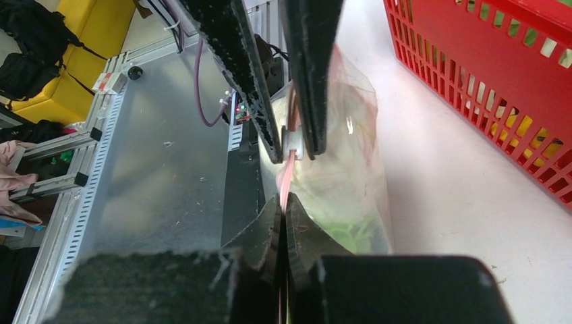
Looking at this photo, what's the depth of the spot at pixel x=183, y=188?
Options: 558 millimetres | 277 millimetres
558 millimetres
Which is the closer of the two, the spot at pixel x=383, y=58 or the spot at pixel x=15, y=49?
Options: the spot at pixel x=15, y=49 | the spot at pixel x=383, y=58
the spot at pixel x=383, y=58
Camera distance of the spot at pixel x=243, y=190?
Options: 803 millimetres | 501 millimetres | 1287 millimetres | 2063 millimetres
501 millimetres
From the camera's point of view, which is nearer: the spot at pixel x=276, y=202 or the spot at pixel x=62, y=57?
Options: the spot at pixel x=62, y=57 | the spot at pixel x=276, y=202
the spot at pixel x=276, y=202
